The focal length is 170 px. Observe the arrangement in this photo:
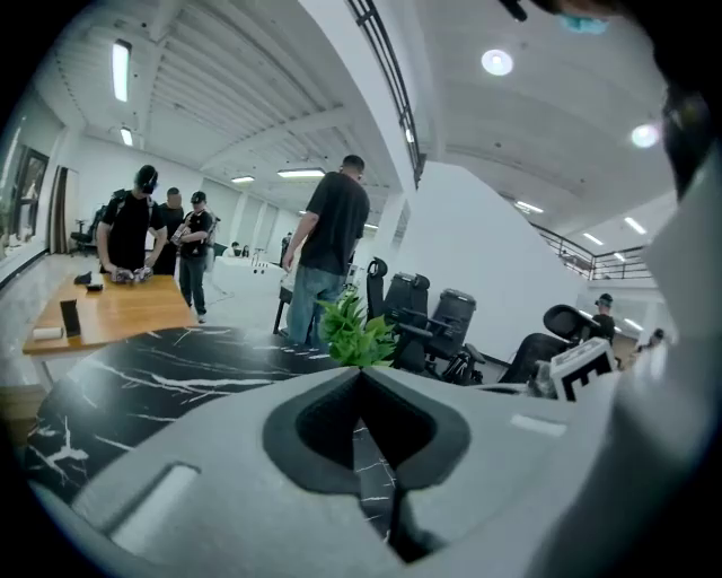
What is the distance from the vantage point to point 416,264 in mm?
3251

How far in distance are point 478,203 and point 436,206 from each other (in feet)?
2.968

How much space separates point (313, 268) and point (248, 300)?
2.672m

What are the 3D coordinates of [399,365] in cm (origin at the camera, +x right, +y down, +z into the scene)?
(29.3, 58.7, 118.7)

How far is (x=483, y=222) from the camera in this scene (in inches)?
111.79

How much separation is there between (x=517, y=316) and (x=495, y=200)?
7.876 ft

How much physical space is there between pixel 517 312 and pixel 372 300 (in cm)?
327.7

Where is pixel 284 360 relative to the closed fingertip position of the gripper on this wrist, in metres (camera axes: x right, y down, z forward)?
(-0.233, 0.167, 0.348)

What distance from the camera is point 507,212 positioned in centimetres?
270.9

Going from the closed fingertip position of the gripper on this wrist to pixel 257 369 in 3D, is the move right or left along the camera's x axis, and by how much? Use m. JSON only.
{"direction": "left", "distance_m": 0.277}

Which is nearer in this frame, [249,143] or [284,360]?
[284,360]

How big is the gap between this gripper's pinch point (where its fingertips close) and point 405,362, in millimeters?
1216

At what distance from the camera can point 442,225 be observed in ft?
10.149

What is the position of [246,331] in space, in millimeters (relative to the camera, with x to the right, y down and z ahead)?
(-392, 154, 512)

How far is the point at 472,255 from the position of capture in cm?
290.3

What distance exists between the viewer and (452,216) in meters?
3.027

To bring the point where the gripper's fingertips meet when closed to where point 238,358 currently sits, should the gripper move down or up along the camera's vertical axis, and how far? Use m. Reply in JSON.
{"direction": "down", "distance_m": 0.142}

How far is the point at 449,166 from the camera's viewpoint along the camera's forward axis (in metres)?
3.054

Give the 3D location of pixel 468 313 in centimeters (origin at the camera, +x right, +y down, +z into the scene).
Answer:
(168.7, 41.6, 238.5)

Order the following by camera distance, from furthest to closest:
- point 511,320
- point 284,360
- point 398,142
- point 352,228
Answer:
point 511,320, point 398,142, point 352,228, point 284,360

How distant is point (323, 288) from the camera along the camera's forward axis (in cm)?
113.9

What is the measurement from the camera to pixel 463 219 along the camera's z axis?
9.713ft

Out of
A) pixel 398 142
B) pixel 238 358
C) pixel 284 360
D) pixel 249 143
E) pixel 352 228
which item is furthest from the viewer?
pixel 249 143

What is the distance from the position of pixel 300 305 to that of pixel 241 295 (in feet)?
9.169

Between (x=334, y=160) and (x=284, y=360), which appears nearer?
(x=284, y=360)

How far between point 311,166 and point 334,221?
2853 millimetres

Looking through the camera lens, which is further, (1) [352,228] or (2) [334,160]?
(2) [334,160]
